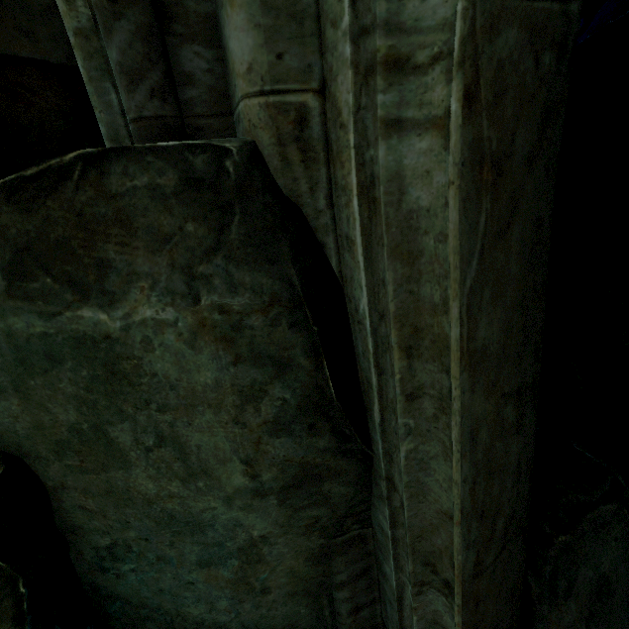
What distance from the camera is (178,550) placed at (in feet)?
3.68

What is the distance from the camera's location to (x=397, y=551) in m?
1.16

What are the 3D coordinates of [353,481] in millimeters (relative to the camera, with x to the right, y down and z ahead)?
(140, 607, 1149)

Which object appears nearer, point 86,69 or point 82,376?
point 82,376

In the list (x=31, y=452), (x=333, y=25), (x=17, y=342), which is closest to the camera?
(x=333, y=25)

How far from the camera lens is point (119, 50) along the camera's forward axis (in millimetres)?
814

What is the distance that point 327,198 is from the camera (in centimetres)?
93

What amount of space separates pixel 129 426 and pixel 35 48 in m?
1.45

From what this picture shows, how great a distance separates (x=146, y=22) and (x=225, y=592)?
1.88m

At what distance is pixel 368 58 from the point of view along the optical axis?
2.24ft

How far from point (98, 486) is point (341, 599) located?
1136 mm

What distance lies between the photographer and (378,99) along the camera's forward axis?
27.2 inches

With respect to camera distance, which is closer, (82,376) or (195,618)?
(82,376)

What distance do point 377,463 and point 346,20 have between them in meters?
1.21

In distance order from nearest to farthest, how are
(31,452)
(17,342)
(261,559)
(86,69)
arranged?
(17,342), (31,452), (86,69), (261,559)

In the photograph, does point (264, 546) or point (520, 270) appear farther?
point (264, 546)

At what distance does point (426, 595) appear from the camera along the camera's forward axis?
47.3 inches

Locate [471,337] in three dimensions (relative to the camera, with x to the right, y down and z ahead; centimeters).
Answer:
(39, 6, 79)

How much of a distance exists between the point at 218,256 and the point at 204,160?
246 mm

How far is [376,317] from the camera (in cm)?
89

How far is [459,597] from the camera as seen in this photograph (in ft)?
3.49

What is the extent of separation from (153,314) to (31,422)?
1.67 ft

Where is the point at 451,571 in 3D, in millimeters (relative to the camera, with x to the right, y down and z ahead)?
(472, 885, 1093)
